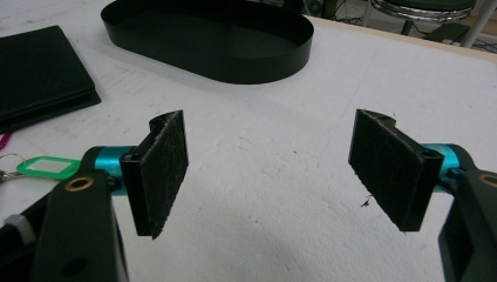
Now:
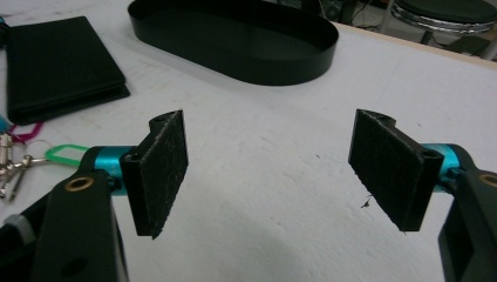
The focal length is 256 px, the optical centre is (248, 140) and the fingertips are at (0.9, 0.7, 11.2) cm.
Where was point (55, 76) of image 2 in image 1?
[24, 87]
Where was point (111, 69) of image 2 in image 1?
[81, 76]
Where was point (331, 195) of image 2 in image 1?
[307, 190]
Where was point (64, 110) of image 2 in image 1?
[32, 121]
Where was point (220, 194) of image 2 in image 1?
[198, 196]
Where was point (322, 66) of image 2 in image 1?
[300, 61]
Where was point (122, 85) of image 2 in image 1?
[92, 91]
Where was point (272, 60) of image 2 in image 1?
[247, 58]
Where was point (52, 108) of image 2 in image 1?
[18, 119]
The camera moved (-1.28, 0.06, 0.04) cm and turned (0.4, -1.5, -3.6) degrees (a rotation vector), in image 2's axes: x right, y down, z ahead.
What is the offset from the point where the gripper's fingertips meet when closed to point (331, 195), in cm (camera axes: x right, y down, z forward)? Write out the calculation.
Match in image 1: (307, 190)
Lens distortion: small
Corrected for the turn = (307, 190) rotated by (-0.4, 1.5, 3.6) degrees = (311, 196)
Parallax in x = 311 - 331 = -20 px
Pixels from centre = 311 - 248 = 63 px
Depth = (focal length * move right - pixels from centre * move ahead) / parallax = (256 * (-1.28) - 63 * 0.04) / (-20) = (-327.68 - 2.52) / (-20) = -330.2 / (-20) = 16.5 cm
Right of the camera = (x - centre x) * depth / focal length = (331 - 248) * 16.5 / 256 = 5.3 cm
Down from the camera = (y - centre y) * depth / focal length = (195 - 140) * 16.5 / 256 = 3.5 cm
Offset = (right, down, depth) - fingertips = (5.3, 3.5, 16.5) - (0.9, 0.7, 11.2) = (4.4, 2.8, 5.3) cm
Would the fingertips close on that exact spot? no
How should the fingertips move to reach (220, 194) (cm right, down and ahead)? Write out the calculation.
Match in image 1: (198, 196)
Lens distortion: small
Corrected for the turn = (198, 196) rotated by (-0.4, 1.5, 3.6) degrees = (201, 195)
Parallax in x = 201 - 220 = -19 px
Pixels from centre = 201 - 248 = -47 px
Depth = (focal length * move right - pixels from centre * move ahead) / parallax = (256 * (-1.28) - (-47) * 0.04) / (-19) = (-327.68 - (-1.88)) / (-19) = -325.8 / (-19) = 17.1 cm
Right of the camera = (x - centre x) * depth / focal length = (220 - 248) * 17.1 / 256 = -1.9 cm
Down from the camera = (y - centre y) * depth / focal length = (194 - 140) * 17.1 / 256 = 3.6 cm
Offset = (right, down, depth) - fingertips = (-1.9, 3.6, 17.1) - (0.9, 0.7, 11.2) = (-2.8, 2.9, 5.9) cm
Would the fingertips close on that exact spot? no
